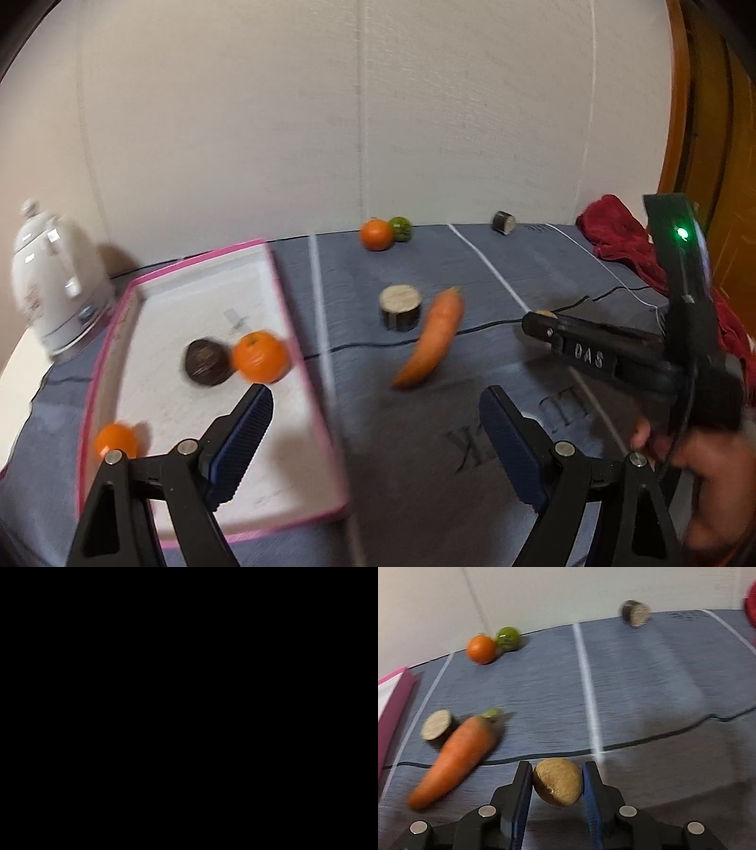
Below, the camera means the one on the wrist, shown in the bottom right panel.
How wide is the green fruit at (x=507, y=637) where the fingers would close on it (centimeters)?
3.2 cm

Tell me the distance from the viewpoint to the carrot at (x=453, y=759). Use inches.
5.9 in

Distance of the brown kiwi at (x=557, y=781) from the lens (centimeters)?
10.8 cm

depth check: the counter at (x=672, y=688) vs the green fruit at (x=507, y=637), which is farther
The green fruit

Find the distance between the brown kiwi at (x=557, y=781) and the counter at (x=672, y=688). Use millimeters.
129 mm

